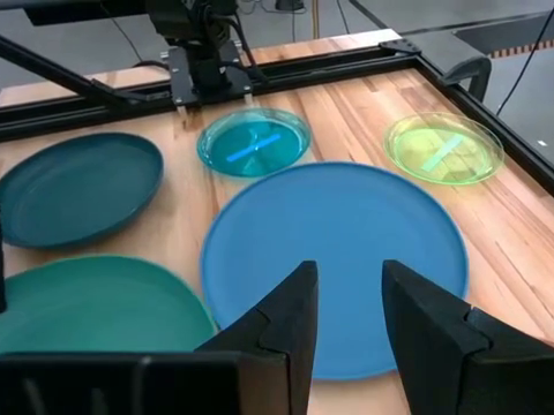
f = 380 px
The blue plate seen at (x=336, y=213): how far in front of the fingers, along the direction the hand points? Report lengths in centimetres. -> 29.9 centimeters
By how much, and which way, is the teal plate seen at (x=107, y=303) off to the side of the gripper? Report lengths in centimetres. -> Left: 20.5 centimeters
In the gripper frame, how far must I translate up or down so I'm aligned with the teal plate seen at (x=107, y=303)? Report lengths in centimetres. -> Down: 14.6 centimeters
In the approach direction, what's the distance between the fingertips and the teal plate seen at (x=107, y=303)? Report lengths in centimetres. -> 19.3 centimeters
